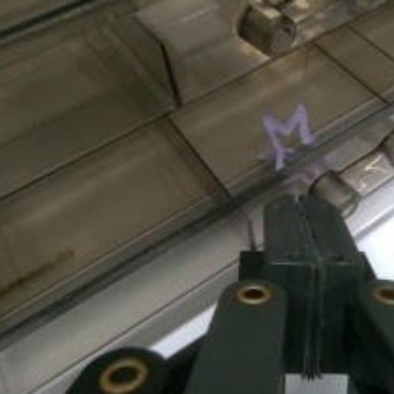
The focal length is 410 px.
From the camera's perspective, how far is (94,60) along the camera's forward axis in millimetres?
84

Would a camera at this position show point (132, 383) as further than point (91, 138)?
No

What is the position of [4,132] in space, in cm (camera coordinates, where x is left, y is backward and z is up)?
(3.7, -8.6, 1.3)

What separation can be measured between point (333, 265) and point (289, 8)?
0.201ft

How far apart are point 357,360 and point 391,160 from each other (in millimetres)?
55

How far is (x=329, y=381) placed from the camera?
95mm

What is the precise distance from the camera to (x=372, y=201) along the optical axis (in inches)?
4.86

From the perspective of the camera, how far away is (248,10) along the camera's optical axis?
9.2cm

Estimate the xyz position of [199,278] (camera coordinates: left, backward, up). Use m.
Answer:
(-0.001, -0.101, -0.020)

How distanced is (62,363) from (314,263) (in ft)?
0.202

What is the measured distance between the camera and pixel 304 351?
74 millimetres

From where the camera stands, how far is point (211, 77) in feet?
0.332

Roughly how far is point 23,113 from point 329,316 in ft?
0.231

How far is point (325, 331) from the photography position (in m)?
0.073

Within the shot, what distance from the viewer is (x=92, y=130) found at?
0.314ft

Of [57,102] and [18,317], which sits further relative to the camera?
[18,317]

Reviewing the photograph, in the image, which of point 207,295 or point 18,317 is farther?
point 18,317
